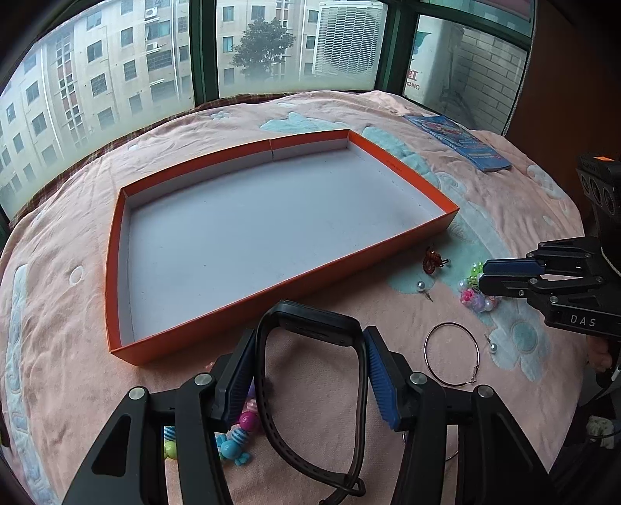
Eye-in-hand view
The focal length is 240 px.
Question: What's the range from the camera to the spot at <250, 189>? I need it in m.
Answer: Maybe 0.231m.

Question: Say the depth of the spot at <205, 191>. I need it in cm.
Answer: Somewhere near 22.8cm.

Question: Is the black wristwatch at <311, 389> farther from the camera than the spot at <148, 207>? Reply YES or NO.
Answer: NO

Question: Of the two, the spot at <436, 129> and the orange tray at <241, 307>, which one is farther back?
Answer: The spot at <436, 129>, it's more distant.

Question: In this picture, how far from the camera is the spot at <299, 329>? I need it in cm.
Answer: 11.7cm or so.

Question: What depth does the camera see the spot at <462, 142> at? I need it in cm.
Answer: It's roughly 39.5cm from the lens.

